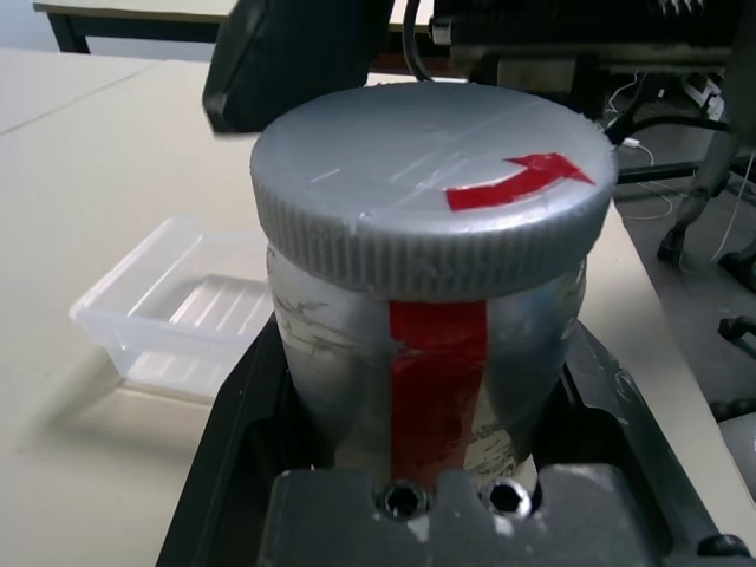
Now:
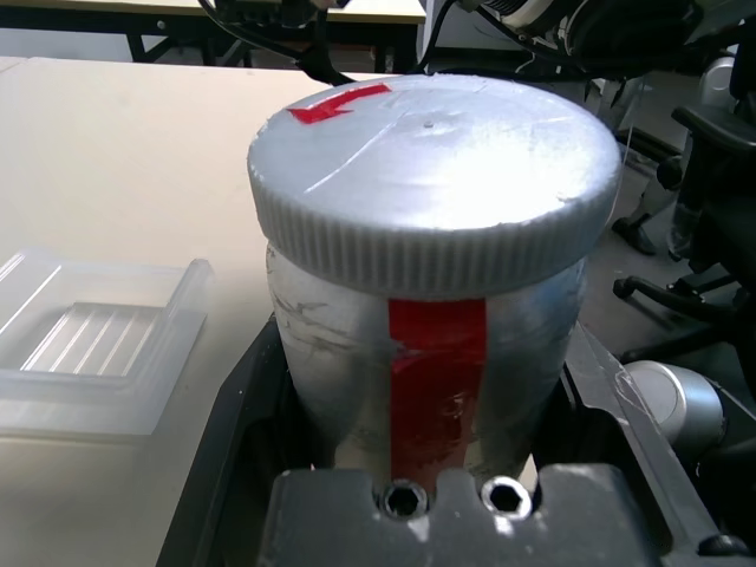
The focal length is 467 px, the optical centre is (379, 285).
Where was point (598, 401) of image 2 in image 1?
on the gripper
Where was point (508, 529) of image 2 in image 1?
on the gripper
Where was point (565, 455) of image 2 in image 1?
on the gripper
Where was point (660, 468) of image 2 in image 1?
on the gripper
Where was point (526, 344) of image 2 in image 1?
on the gripper
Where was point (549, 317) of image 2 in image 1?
on the gripper
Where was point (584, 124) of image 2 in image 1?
on the gripper
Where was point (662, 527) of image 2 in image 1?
on the gripper
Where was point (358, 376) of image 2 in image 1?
on the gripper
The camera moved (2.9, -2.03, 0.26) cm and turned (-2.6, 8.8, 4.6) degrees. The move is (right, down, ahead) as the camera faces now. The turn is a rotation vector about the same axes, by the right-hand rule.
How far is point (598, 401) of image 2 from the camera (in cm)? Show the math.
In image 1: it moves with the camera, so can't triangulate
Estimated depth ~ 7.8 cm
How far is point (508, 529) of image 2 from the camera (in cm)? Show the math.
In image 1: it moves with the camera, so can't triangulate
Estimated depth ~ 5.7 cm
